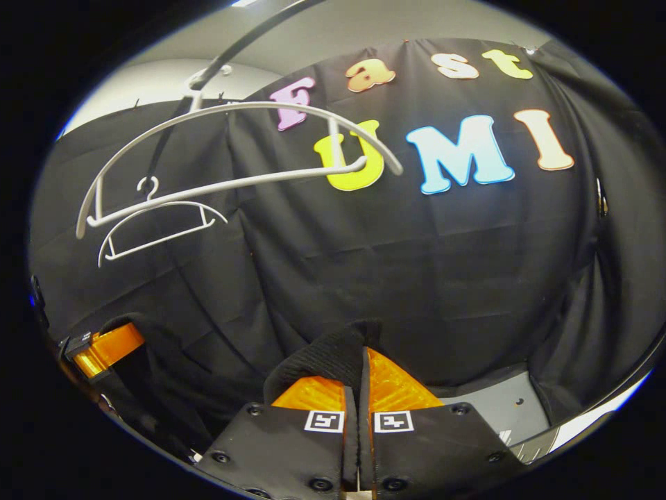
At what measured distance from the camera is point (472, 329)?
0.629 m

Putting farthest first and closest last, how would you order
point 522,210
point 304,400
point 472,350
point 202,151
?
point 202,151
point 472,350
point 522,210
point 304,400

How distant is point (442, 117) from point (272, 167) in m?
0.732

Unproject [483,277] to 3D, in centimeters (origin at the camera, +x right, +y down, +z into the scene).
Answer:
(47.5, 9.7, 58.2)

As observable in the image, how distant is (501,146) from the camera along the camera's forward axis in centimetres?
48.4

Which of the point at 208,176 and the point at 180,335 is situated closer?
the point at 180,335

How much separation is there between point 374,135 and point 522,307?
879 mm

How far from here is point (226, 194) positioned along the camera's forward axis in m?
0.915

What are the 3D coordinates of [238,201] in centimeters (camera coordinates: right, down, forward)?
(-45.2, -26.1, 96.2)

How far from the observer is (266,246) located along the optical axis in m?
0.940

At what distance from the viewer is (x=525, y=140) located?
0.427 meters

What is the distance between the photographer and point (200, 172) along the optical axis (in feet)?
2.713

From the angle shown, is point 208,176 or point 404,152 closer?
point 404,152

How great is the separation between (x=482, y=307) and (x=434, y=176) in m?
0.522

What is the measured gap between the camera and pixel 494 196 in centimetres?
52.8

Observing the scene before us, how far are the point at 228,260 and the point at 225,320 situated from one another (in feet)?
0.922

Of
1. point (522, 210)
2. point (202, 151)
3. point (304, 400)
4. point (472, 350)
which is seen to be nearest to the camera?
point (304, 400)

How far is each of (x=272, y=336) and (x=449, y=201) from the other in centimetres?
93.6

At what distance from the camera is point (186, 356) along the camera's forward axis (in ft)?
1.994

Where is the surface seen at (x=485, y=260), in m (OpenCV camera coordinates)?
(0.471, 0.036, 0.573)

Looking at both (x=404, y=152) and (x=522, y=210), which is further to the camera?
(x=404, y=152)

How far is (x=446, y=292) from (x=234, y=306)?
0.807 m

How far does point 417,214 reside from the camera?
665 millimetres
